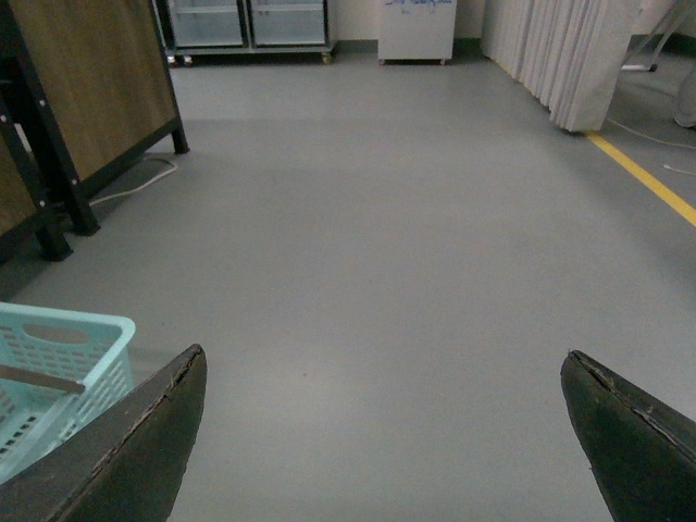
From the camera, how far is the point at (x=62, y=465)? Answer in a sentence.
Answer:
The estimated depth of the point at (x=62, y=465) from the camera is 2.5 in.
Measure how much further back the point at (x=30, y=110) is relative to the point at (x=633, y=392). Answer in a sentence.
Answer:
From the viewpoint, the point at (x=30, y=110) is farther than the point at (x=633, y=392) by approximately 38.6 in.
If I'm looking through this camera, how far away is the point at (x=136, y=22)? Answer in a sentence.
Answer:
From the look of it, the point at (x=136, y=22) is 57.4 in from the camera.
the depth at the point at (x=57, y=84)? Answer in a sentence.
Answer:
From the viewpoint of this photo, the point at (x=57, y=84) is 44.4 in away.
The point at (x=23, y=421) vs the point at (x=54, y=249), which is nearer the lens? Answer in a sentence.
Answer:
When the point at (x=23, y=421) and the point at (x=54, y=249) are compared by distance to the camera, the closer is the point at (x=23, y=421).
